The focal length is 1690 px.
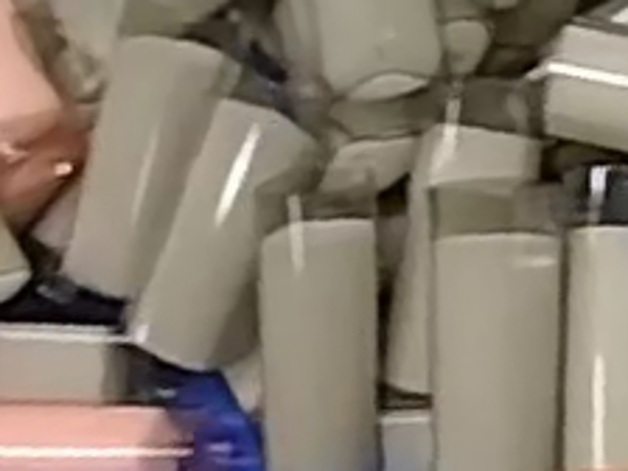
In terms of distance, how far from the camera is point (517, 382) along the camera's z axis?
302mm

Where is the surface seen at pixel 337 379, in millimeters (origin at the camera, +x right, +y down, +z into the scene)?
(5, 26, 315)

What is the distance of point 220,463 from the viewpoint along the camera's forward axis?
349 mm

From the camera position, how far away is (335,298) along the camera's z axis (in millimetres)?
309

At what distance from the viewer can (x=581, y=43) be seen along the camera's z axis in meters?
0.304

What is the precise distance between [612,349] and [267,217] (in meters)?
0.066

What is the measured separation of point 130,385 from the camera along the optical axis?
34.1 cm

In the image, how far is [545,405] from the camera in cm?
30.2

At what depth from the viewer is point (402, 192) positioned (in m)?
0.317

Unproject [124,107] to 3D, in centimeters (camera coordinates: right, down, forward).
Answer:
(-3.6, -2.5, 33.2)

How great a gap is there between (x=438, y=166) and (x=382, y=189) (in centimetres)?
1.1

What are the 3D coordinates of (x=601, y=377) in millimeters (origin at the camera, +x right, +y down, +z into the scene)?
(51, 26, 300)

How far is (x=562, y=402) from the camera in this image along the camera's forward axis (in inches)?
11.91

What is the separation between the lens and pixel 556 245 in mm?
303
